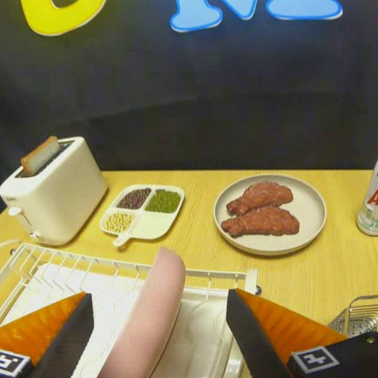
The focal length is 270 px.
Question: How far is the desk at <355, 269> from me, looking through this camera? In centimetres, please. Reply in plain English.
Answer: The desk at <355, 269> lies at roughly 34 centimetres from the camera.

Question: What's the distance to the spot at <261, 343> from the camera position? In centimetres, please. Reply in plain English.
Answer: Looking through the camera, the spot at <261, 343> is about 9 centimetres away.

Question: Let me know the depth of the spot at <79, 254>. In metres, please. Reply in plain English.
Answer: Looking through the camera, the spot at <79, 254> is about 0.48 metres away.

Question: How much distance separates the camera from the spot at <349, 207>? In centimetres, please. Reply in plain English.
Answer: The camera sees the spot at <349, 207> at a depth of 44 centimetres.

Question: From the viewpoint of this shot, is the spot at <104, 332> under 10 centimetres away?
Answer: no

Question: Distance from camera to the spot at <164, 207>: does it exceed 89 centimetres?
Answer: no

